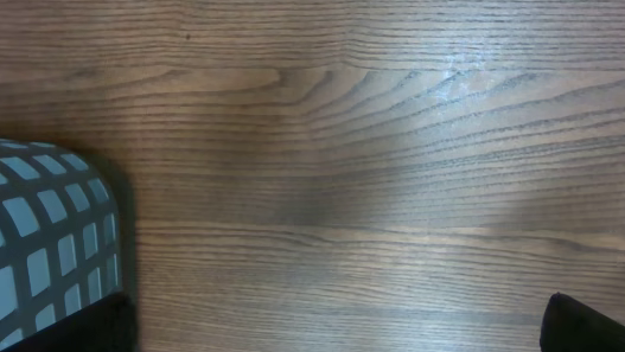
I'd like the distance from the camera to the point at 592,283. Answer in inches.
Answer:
11.5 inches
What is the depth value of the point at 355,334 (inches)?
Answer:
12.9 inches
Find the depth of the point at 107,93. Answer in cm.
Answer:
31.4 centimetres
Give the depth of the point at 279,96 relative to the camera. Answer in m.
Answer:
0.296 metres
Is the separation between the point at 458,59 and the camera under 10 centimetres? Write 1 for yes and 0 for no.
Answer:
0
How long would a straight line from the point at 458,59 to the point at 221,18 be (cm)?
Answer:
17.7 centimetres
